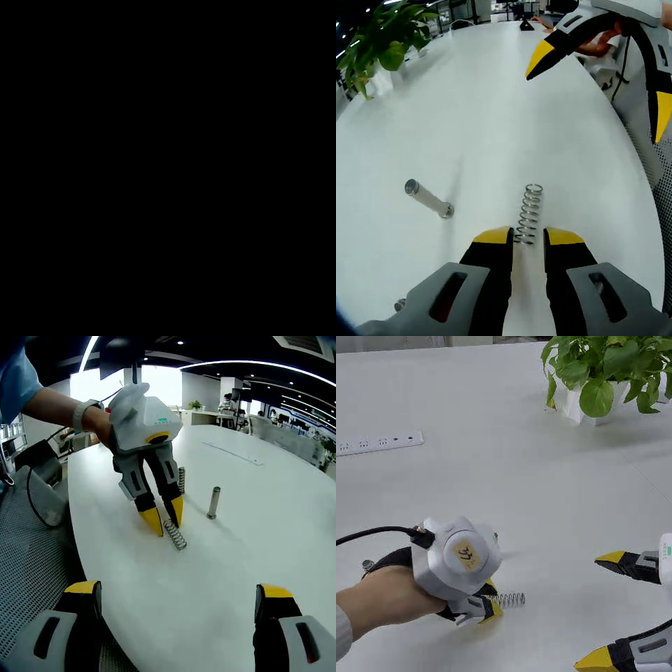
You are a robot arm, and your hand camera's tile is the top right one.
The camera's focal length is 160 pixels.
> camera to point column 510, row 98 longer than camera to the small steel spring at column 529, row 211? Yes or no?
yes
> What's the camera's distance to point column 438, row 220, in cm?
13.8 cm
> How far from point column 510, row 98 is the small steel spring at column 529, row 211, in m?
0.168 m
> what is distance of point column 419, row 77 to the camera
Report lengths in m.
0.341 m
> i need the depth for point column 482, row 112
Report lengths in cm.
20.9 cm
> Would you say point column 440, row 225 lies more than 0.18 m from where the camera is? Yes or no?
no
